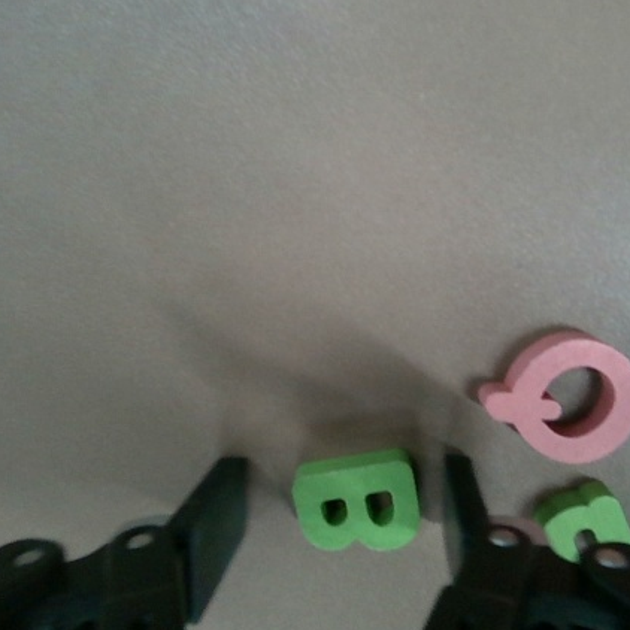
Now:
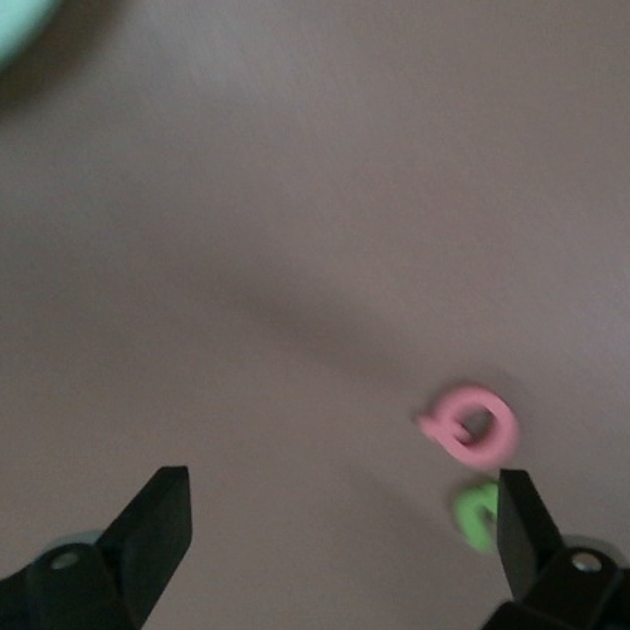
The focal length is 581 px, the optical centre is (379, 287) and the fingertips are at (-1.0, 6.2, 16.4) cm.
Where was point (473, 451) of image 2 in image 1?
[571, 439]
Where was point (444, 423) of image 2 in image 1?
[524, 395]
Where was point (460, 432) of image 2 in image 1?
[550, 408]
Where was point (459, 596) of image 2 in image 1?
out of view
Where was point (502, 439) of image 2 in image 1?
[617, 418]
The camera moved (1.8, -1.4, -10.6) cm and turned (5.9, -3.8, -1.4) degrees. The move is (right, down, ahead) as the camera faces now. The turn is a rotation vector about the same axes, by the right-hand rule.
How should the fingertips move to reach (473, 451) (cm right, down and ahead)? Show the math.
In image 1: (571, 439)
Lens distortion: small
Without the rotation = (571, 439) rotated by (-5.9, 3.8, 1.4) degrees = (617, 515)
Parallax in x = 617 - 473 = 144 px
Pixels from centre = 617 - 379 = 238 px
Depth = (focal length * move right - pixels from centre * move ahead) / parallax = (581 * 1.8 - 238 * (-10.6)) / 144 = (1045.8 - (-2522.8)) / 144 = 3568.6 / 144 = 24.8 cm
Right of the camera = (x - centre x) * depth / focal length = (473 - 379) * 24.8 / 581 = 4.0 cm
Down from the camera = (y - centre y) * depth / focal length = (451 - 287) * 24.8 / 581 = 7.0 cm
Offset = (right, down, depth) - fingertips = (4.0, 7.0, 24.8) - (-1.0, 6.2, 16.4) = (5.0, 0.8, 8.4) cm
Would the fingertips close on that exact spot? no
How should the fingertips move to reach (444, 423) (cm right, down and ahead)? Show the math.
In image 1: (524, 395)
Lens distortion: small
Without the rotation = (524, 395) rotated by (-5.9, 3.8, 1.4) degrees = (566, 465)
Parallax in x = 566 - 444 = 122 px
Pixels from centre = 566 - 379 = 187 px
Depth = (focal length * move right - pixels from centre * move ahead) / parallax = (581 * 1.8 - 187 * (-10.6)) / 122 = (1045.8 - (-1982.2)) / 122 = 3028 / 122 = 24.8 cm
Right of the camera = (x - centre x) * depth / focal length = (444 - 379) * 24.8 / 581 = 2.8 cm
Down from the camera = (y - centre y) * depth / focal length = (423 - 287) * 24.8 / 581 = 5.8 cm
Offset = (right, down, depth) - fingertips = (2.8, 5.8, 24.8) - (-1.0, 6.2, 16.4) = (3.8, -0.4, 8.4) cm
Would the fingertips close on that exact spot? no
